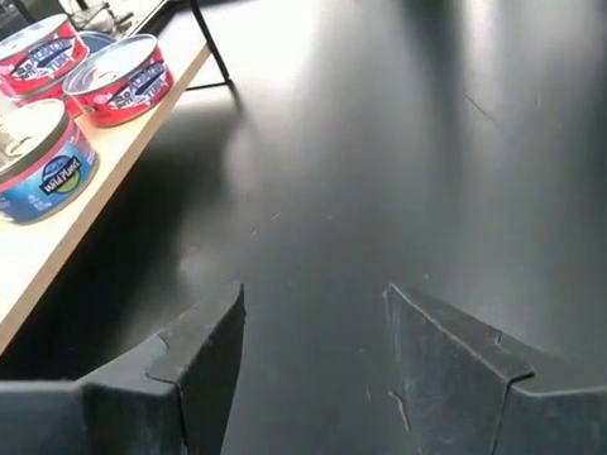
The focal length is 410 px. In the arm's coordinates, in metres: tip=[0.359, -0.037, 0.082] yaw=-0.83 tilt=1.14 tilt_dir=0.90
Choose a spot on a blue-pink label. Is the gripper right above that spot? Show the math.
Blue-pink label: pixel (32, 195)
Where the gripper would land: (376, 415)
Gap right in the image: about -0.186 m
Gap up in the image: about 0.133 m
Image right, in the arm's axes = (cos(yaw), sin(yaw)) = (cos(-0.83), sin(-0.83)) = (0.675, -0.738)
Image up, in the arm's axes = (-sin(yaw), cos(yaw)) = (0.738, 0.675)
Move = gap right * image right + gap up * image up = -0.186 * (0.675, -0.738) + 0.133 * (0.738, 0.675) = (-0.027, 0.227) m
Goal = tip + move = (0.359, -0.037) + (-0.027, 0.227) = (0.332, 0.190) m
Length of the move = sqrt((-0.027)^2 + 0.227^2) = 0.229 m
Lined up (within 0.02 m)? 0.229 >= 0.02, so no
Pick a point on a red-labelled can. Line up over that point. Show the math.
Red-labelled can: pixel (119, 82)
Where the gripper would land: (376, 415)
Gap right in the image: about -0.142 m
Gap up in the image: about 0.229 m
Image right, in the arm's axes = (cos(yaw), sin(yaw)) = (cos(-0.83), sin(-0.83)) = (0.675, -0.738)
Image up, in the arm's axes = (-sin(yaw), cos(yaw)) = (0.738, 0.675)
Move = gap right * image right + gap up * image up = -0.142 * (0.675, -0.738) + 0.229 * (0.738, 0.675) = (0.073, 0.259) m
Goal = tip + move = (0.359, -0.037) + (0.073, 0.259) = (0.432, 0.222) m
Length of the move = sqrt(0.073^2 + 0.259^2) = 0.269 m
Already lined up (within 0.02 m)? 0.269 >= 0.02, so no
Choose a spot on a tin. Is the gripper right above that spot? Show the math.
Tin: pixel (25, 166)
Where the gripper would land: (376, 415)
Gap right in the image: about -0.177 m
Gap up in the image: about 0.137 m
Image right, in the arm's axes = (cos(yaw), sin(yaw)) = (cos(-0.83), sin(-0.83)) = (0.675, -0.738)
Image up, in the arm's axes = (-sin(yaw), cos(yaw)) = (0.738, 0.675)
Move = gap right * image right + gap up * image up = -0.177 * (0.675, -0.738) + 0.137 * (0.738, 0.675) = (-0.018, 0.223) m
Goal = tip + move = (0.359, -0.037) + (-0.018, 0.223) = (0.341, 0.186) m
Length of the move = sqrt((-0.018)^2 + 0.223^2) = 0.224 m
Lined up (within 0.02 m)? 0.224 >= 0.02, so no
